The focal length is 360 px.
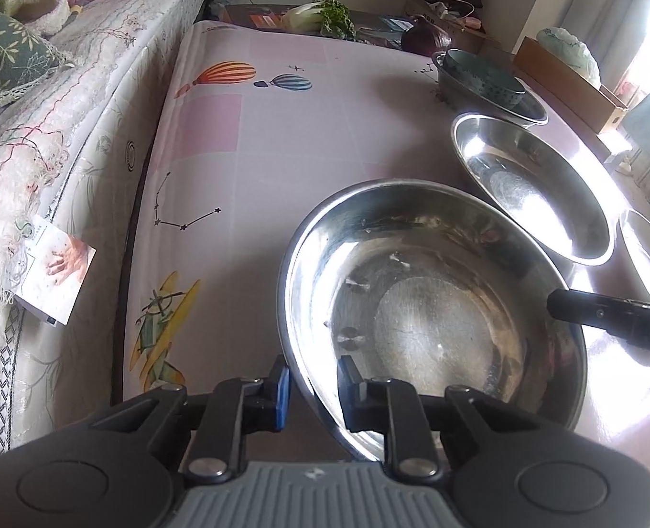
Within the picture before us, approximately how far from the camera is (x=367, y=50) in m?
0.458

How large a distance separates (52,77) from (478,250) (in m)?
0.375

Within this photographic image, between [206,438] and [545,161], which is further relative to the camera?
[545,161]

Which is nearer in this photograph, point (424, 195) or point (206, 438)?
point (206, 438)

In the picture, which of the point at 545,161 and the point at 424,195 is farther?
the point at 545,161

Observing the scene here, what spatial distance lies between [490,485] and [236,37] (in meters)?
0.535

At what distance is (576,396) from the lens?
0.148 meters

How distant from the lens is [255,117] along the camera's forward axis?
0.300m

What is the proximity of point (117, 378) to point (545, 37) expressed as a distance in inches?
56.76

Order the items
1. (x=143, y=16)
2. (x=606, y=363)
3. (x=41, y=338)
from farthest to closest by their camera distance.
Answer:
(x=143, y=16)
(x=606, y=363)
(x=41, y=338)

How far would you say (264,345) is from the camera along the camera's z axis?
0.183 meters

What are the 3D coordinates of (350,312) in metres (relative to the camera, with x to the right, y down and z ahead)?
(0.014, 0.026, 0.188)

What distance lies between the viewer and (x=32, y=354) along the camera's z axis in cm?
17.4

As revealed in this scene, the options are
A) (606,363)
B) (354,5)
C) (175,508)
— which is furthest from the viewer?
(354,5)

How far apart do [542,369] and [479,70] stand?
1.358 ft

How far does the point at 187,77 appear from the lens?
13.88 inches

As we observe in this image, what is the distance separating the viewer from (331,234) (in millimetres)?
193

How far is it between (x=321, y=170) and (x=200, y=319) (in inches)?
5.90

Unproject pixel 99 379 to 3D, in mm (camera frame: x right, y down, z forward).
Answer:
(-212, 107, 274)

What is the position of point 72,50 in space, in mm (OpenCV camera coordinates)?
(-256, -225, 247)

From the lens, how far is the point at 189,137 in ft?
0.906

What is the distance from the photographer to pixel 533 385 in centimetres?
17.3

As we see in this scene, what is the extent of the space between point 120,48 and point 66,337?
1.024 ft
